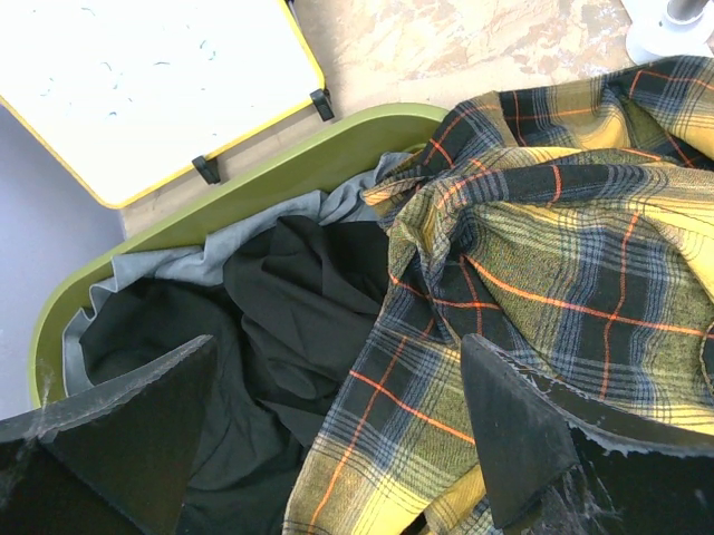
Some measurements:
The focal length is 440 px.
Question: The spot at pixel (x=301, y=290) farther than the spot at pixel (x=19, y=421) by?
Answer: 20 cm

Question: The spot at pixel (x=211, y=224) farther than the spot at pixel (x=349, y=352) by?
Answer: 5 cm

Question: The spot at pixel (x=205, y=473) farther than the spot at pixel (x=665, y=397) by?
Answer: 14 cm

